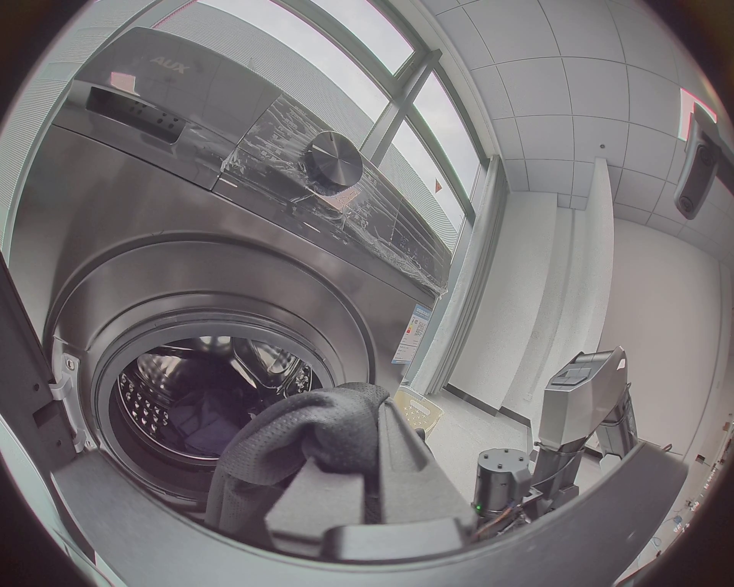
<question>Pixel (426, 149) is how far from the camera?</question>
<answer>approximately 131.2 centimeters</answer>
<question>What is the distance between pixel (498, 418) and pixel (426, 149), measured point to point?</question>
<answer>approximately 269.3 centimeters</answer>
<question>Of pixel (441, 179) and pixel (409, 273), which lies nearer to the camera?</question>
<answer>pixel (409, 273)</answer>
<question>Of pixel (265, 242) and pixel (346, 258), is the latter farther from the camera?</question>
<answer>yes</answer>
<question>Tell me the distance between pixel (265, 242) and pixel (346, 258).</question>
<answer>approximately 8.6 centimeters</answer>
